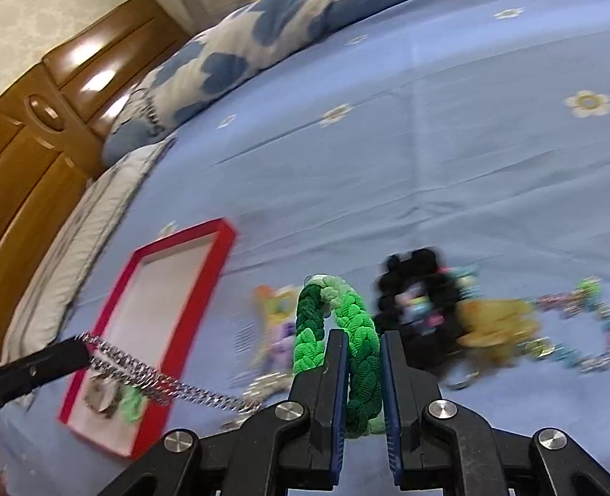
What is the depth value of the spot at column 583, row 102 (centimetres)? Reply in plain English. From the viewpoint of this photo, the spot at column 583, row 102 is 24.4 centimetres away.
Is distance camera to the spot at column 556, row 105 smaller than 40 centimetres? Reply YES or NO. YES
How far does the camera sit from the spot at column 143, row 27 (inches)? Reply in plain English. The spot at column 143, row 27 has a depth from the camera of 53.0 inches.
